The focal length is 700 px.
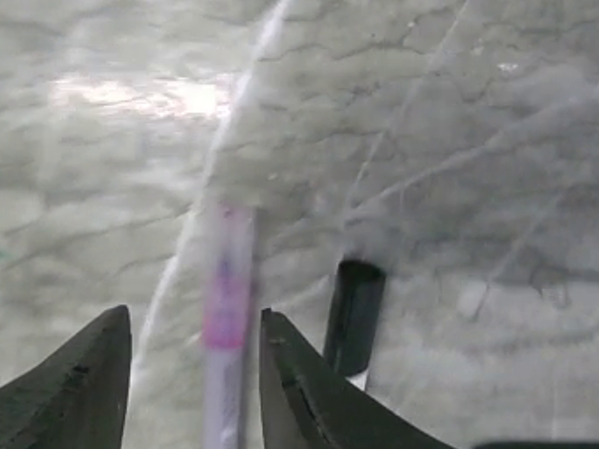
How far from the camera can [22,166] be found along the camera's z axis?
0.177m

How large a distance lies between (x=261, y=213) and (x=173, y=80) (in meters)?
0.040

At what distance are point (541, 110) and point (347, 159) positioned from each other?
0.043 m

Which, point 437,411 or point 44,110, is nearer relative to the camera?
point 44,110

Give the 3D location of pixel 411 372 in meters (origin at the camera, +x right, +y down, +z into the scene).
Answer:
(0.030, 0.040, 0.192)

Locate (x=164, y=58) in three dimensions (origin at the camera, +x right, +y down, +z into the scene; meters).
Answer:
(-0.031, -0.038, 0.159)

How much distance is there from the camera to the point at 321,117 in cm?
16.2

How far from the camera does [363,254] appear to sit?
0.579ft

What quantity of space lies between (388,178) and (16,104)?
94 mm

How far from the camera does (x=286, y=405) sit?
0.325ft

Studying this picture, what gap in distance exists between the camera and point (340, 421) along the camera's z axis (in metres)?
0.088

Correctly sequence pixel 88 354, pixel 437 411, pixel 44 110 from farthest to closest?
pixel 437 411 > pixel 44 110 > pixel 88 354

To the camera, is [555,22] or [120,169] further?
[120,169]

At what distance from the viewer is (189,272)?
0.609 feet

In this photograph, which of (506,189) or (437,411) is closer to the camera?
(506,189)

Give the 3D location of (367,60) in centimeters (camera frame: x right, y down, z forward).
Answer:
(1.4, -3.6, 15.5)

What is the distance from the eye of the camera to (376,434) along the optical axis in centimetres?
8.4

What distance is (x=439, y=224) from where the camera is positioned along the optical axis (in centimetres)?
17.1

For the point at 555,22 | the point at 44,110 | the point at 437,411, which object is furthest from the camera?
the point at 437,411

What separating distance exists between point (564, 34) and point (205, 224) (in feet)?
0.302

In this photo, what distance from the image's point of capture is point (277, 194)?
172 millimetres

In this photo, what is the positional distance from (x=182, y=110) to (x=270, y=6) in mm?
32
